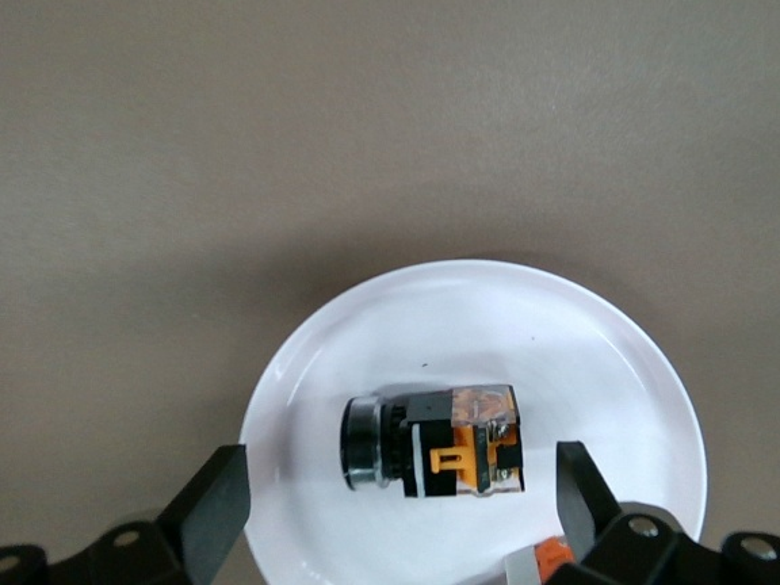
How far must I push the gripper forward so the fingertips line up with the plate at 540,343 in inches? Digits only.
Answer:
2.0
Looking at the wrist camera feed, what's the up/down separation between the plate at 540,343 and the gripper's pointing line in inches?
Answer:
up: 0.8
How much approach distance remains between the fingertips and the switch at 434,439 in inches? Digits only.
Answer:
1.0
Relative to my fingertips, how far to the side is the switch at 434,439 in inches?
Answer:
right: 0.4
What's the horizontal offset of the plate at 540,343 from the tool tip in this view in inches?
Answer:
right: 2.1
